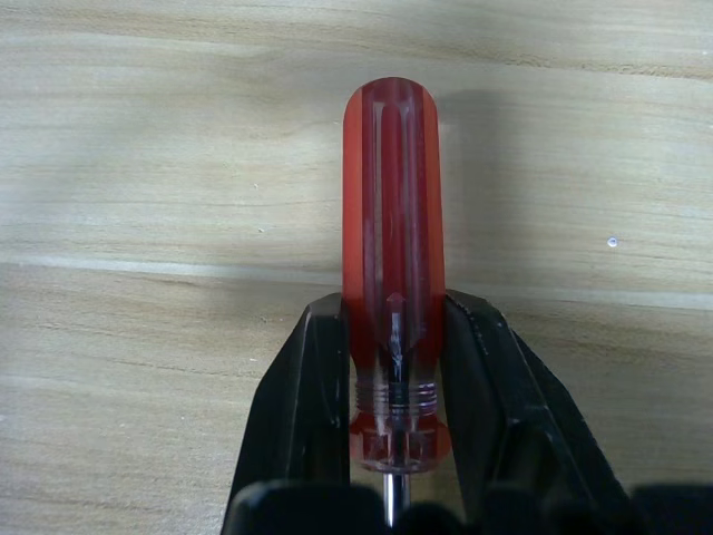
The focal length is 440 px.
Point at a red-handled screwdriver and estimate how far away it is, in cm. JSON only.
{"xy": [391, 289], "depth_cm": 8.9}
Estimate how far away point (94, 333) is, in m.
0.11
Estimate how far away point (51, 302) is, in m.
0.12
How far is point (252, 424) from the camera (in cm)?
6.6
